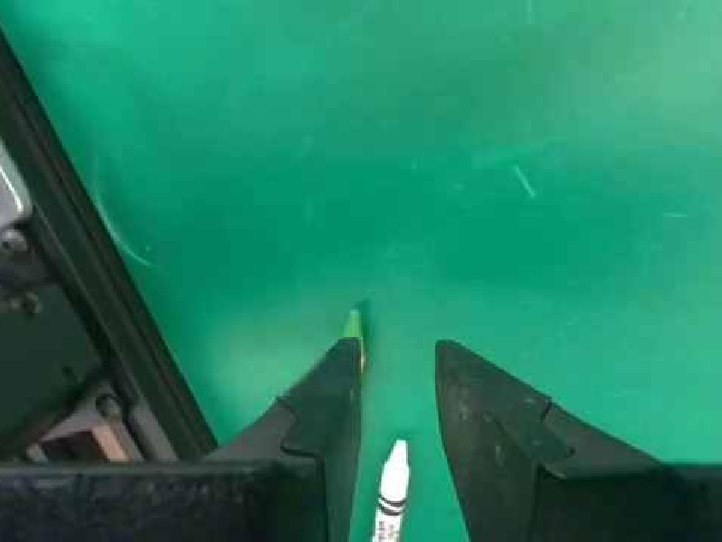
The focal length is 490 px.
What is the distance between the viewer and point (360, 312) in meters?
0.144

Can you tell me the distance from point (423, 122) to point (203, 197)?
67 mm

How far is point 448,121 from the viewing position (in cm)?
12.2

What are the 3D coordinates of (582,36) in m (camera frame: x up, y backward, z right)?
(0.052, -0.109, 0.050)

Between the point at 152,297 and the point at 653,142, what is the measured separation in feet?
0.490

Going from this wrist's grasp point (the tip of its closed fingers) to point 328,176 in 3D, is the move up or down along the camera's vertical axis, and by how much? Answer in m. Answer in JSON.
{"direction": "up", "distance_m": 0.046}

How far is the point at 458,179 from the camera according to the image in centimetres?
12.6

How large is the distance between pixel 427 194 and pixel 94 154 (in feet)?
0.336

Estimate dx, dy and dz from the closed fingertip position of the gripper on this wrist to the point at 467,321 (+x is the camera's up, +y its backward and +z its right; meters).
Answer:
(0.006, -0.028, 0.021)

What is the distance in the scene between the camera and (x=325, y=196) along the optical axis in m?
0.135

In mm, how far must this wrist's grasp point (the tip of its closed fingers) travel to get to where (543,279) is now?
47

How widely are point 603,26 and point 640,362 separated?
84mm

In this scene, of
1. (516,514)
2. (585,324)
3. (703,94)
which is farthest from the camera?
(585,324)

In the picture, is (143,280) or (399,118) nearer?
(399,118)

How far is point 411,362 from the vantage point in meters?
0.146

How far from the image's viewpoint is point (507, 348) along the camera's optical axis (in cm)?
13.7

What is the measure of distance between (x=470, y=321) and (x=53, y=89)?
0.461 ft

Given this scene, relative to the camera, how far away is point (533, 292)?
5.14 inches

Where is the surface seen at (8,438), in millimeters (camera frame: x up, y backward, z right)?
(-41, -115, -85)

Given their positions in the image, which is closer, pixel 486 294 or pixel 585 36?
pixel 585 36

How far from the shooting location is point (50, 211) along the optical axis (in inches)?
5.43

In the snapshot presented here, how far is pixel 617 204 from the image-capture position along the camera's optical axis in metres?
0.119

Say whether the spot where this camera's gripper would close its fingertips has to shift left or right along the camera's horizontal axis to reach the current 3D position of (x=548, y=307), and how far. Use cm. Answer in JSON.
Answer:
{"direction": "right", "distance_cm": 4.2}

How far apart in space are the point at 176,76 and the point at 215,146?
0.021 meters

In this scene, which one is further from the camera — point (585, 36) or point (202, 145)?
point (202, 145)

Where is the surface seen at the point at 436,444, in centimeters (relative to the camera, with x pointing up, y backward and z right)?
(-5.5, -15.3, 2.4)

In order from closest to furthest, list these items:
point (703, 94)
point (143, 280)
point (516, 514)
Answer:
point (516, 514), point (703, 94), point (143, 280)
